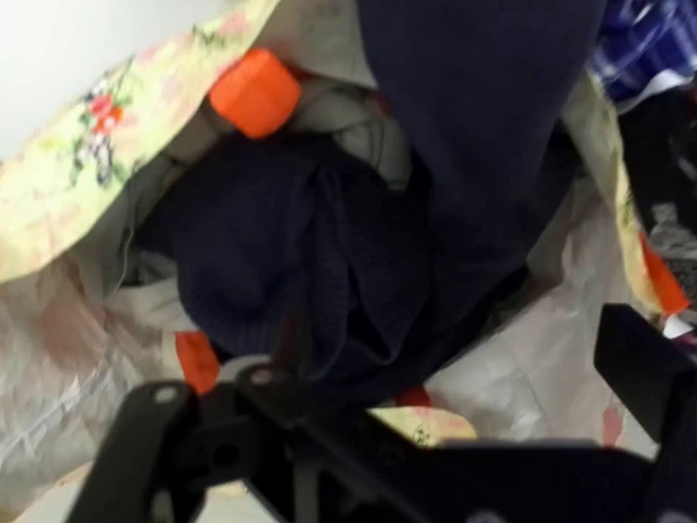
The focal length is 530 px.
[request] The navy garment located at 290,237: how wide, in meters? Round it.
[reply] About 0.21 m
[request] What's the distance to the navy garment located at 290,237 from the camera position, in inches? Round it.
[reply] About 15 in
